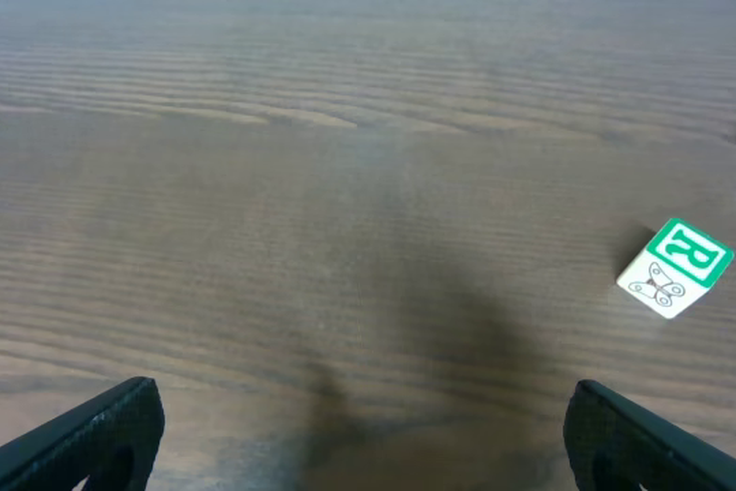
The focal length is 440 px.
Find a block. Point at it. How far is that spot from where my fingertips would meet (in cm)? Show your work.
Where the fingertips would meet: at (355, 403), depth: about 9.5 cm
Block: at (676, 268), depth: about 19.5 cm
Forward = object depth - fingertip depth = 19.5 - 9.5 = 10.0 cm
Right of the fingertips: about 14.2 cm
Down from the fingertips: about -2.4 cm
Distance = sqrt(forward^2 + right^2 + down^2) = sqrt(10.0^2 + 14.2^2 + (-2.4)^2) = 17.5 cm
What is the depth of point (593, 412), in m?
0.085
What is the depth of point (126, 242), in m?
0.247
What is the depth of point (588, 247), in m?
0.239
